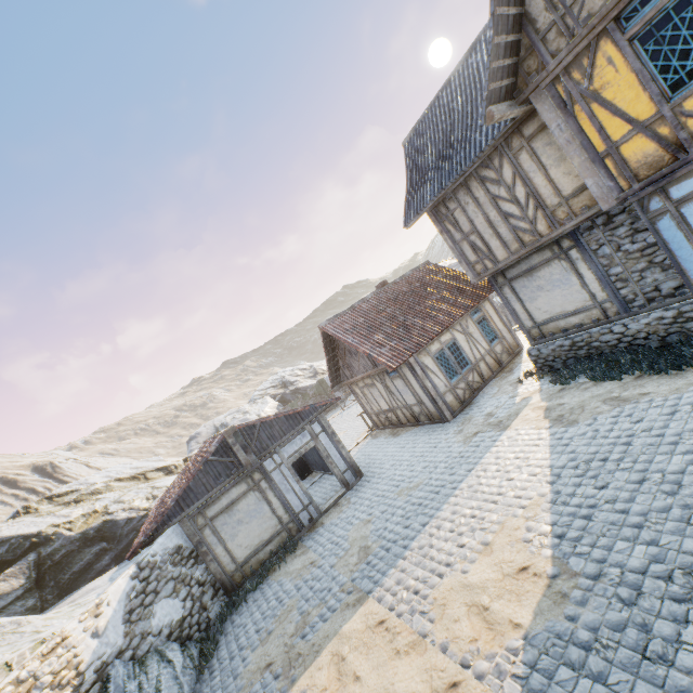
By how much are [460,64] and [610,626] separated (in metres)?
13.9

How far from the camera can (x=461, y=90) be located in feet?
35.0

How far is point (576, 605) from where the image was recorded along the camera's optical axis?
4730mm

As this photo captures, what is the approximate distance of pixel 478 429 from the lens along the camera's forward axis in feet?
37.2

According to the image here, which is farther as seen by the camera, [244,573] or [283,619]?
[244,573]

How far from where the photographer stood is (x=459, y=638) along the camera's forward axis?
17.4ft

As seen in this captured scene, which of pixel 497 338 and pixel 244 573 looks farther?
pixel 497 338

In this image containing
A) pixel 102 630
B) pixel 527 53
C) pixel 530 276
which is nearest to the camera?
pixel 527 53

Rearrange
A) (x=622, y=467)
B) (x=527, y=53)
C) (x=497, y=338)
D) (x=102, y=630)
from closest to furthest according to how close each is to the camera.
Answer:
1. (x=622, y=467)
2. (x=527, y=53)
3. (x=102, y=630)
4. (x=497, y=338)

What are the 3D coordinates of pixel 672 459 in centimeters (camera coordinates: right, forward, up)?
(555, 589, -192)

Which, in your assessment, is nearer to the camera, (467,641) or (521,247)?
(467,641)

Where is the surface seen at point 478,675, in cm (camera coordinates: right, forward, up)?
(178, 469, -445)

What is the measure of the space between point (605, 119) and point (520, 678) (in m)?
9.48

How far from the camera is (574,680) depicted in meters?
4.02

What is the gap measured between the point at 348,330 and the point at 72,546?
18.4m

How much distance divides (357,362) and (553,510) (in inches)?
398

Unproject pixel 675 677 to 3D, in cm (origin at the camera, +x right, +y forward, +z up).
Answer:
(338, 356, -340)

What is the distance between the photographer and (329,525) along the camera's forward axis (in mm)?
11484

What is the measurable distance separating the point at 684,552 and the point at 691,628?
3.36 feet

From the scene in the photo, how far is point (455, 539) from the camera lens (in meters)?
7.31

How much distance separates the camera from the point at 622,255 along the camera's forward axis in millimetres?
8984

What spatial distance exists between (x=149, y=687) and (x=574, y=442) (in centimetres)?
1097

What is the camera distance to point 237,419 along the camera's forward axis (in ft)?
110
